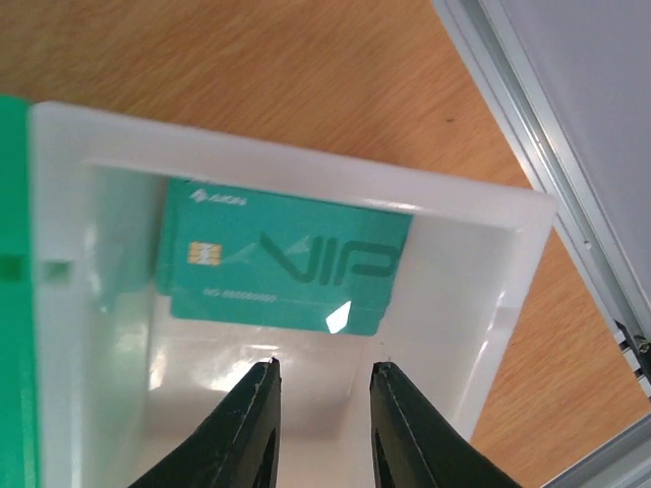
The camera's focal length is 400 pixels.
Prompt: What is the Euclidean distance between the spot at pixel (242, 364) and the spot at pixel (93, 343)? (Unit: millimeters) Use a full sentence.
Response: The spot at pixel (242, 364) and the spot at pixel (93, 343) sit about 100 mm from each other.

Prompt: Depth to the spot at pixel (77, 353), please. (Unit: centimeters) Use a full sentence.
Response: The camera is separated from the spot at pixel (77, 353) by 9.2 cm.

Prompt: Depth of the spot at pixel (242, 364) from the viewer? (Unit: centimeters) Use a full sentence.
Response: In camera coordinates, the spot at pixel (242, 364) has a depth of 18.8 cm.

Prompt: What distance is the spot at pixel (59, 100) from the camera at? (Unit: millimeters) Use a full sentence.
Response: The spot at pixel (59, 100) sits 142 mm from the camera.

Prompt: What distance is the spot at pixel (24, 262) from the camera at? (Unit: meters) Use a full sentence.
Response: The camera is separated from the spot at pixel (24, 262) by 0.083 m.

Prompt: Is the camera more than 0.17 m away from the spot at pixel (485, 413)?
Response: yep

